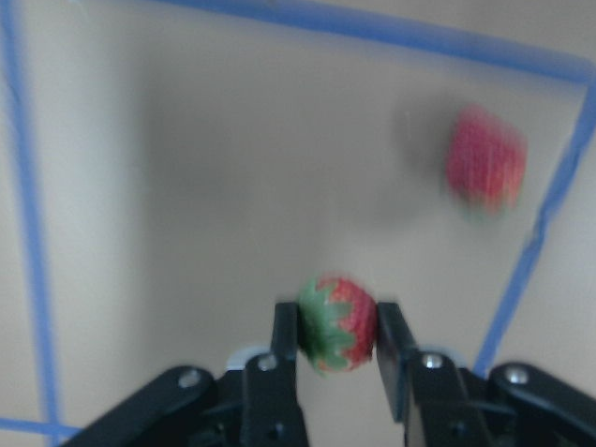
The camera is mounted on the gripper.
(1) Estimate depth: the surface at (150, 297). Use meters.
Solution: 0.228
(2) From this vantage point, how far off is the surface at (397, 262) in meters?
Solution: 0.215
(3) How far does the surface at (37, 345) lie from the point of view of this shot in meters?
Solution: 0.242
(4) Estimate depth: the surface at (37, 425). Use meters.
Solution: 0.266
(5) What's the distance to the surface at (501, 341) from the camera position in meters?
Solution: 0.235
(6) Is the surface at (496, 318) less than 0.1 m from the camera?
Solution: No
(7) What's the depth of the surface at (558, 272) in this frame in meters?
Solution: 0.216
